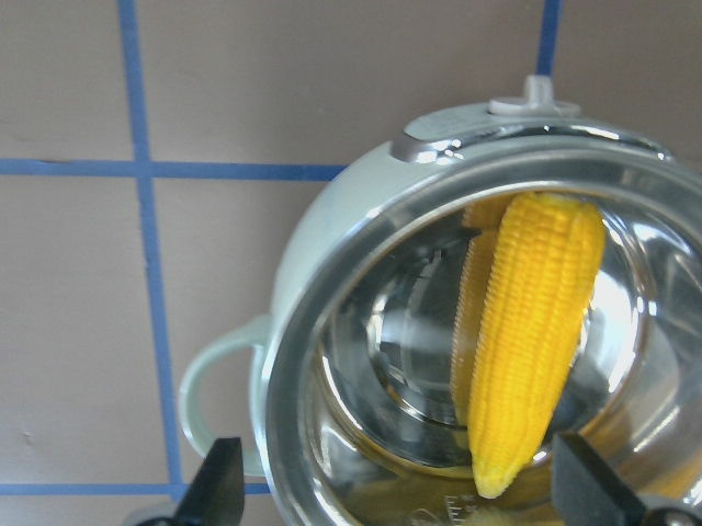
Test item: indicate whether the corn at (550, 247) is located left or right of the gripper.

Going by the photo, right.

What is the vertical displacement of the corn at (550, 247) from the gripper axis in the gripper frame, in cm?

You need 5.7 centimetres up.

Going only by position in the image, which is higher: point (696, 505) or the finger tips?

The finger tips are higher in the image.

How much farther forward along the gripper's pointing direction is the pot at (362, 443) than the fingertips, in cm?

Around 12.5 centimetres forward.

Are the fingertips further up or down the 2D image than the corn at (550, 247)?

In the 2D image, the fingertips appear further down.

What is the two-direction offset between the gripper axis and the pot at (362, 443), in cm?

Move the gripper 0.8 centimetres left and 5.8 centimetres down.

